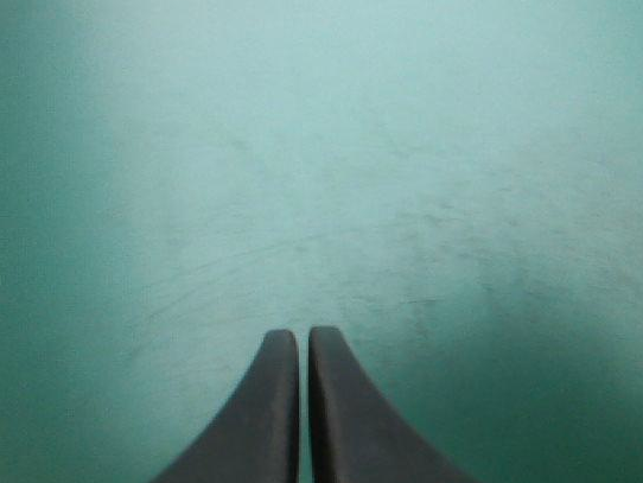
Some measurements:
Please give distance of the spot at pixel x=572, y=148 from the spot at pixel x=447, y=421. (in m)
~0.231 m
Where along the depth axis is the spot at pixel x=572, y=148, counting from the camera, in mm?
~450 mm
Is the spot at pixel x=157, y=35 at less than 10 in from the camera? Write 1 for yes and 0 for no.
0
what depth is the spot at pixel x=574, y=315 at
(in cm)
~40.0 cm
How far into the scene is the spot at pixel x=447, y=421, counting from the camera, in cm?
~35.4 cm
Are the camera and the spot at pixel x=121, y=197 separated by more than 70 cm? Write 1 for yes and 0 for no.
0
